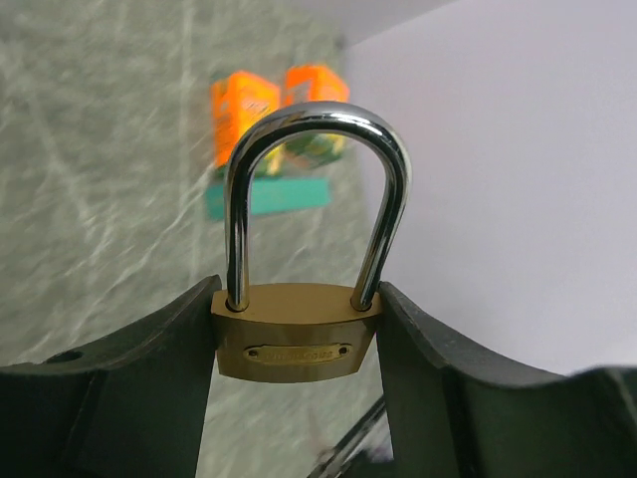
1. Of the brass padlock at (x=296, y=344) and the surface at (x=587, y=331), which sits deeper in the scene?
surface at (x=587, y=331)
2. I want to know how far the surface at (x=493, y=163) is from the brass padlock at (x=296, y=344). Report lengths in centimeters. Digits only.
63.5
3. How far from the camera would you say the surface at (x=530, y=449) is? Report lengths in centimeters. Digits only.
4.5
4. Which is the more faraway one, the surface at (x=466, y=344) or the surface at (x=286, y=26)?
surface at (x=286, y=26)
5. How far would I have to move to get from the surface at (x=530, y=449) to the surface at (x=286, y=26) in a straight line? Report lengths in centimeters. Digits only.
67.1
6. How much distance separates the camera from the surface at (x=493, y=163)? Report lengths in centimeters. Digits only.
65.4
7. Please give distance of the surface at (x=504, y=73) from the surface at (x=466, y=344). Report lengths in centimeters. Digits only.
66.7
